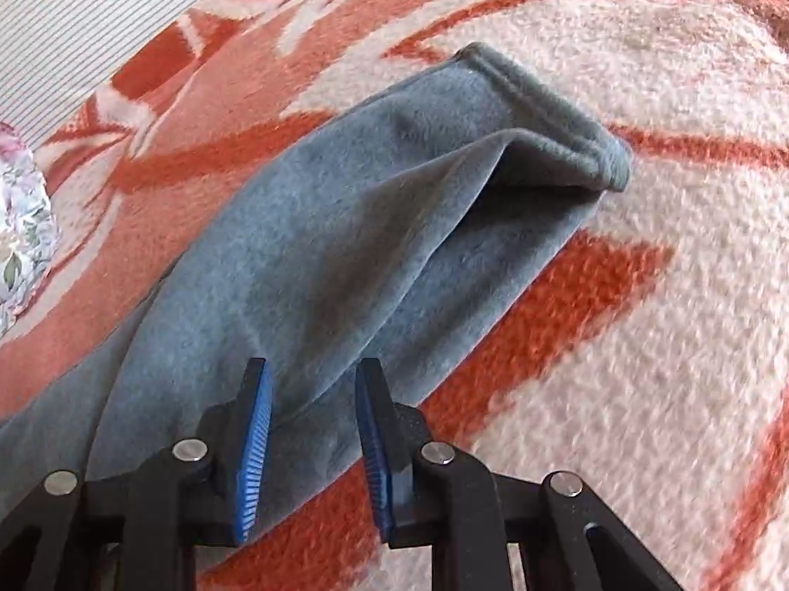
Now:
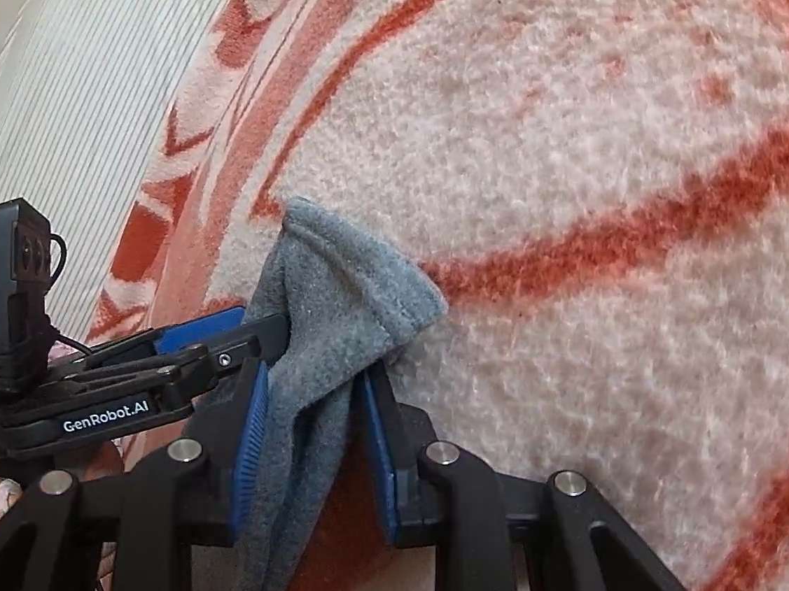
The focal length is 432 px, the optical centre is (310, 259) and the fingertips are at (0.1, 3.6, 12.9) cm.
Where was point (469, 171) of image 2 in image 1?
[658, 92]
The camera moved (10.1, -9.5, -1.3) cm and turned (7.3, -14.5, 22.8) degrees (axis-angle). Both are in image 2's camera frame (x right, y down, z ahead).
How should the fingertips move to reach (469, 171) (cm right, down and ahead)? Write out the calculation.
In image 1: (658, 92)
Lens distortion: too large to triangulate
Depth by eye ≈ 12.0 cm
Right of the camera ≈ 4.7 cm
Down from the camera ≈ -2.6 cm
Offset = (right, down, depth) - fingertips = (4.7, -2.6, 12.0) - (0.1, 3.6, 12.9) = (4.6, -6.2, -0.9) cm
Is that point where the fingertips would close? no
